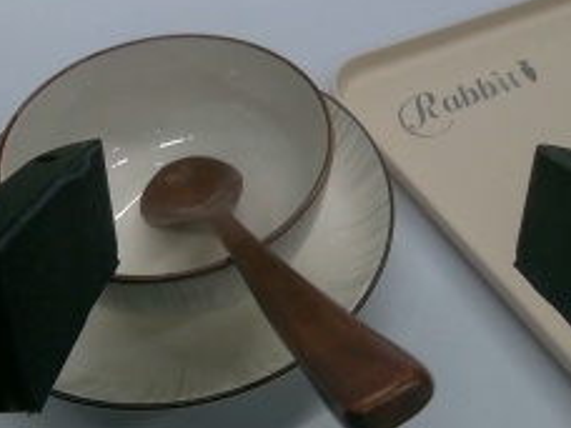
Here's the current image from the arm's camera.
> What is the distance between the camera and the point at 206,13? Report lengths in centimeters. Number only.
36.7
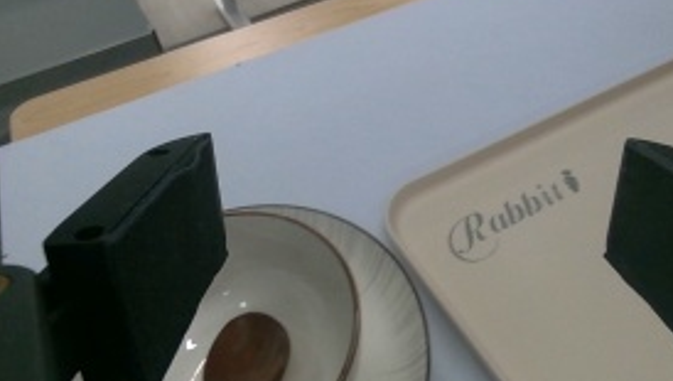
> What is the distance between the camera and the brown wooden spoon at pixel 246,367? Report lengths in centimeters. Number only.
23.8
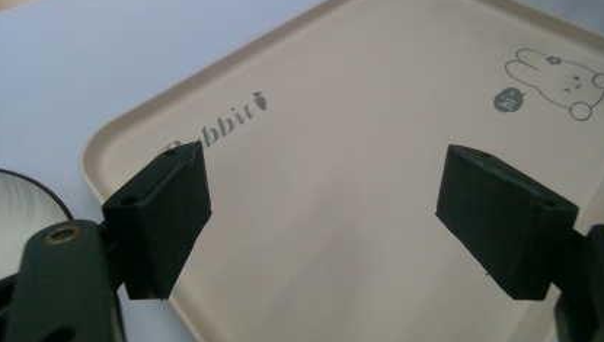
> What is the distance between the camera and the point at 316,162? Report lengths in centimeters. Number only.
21.1
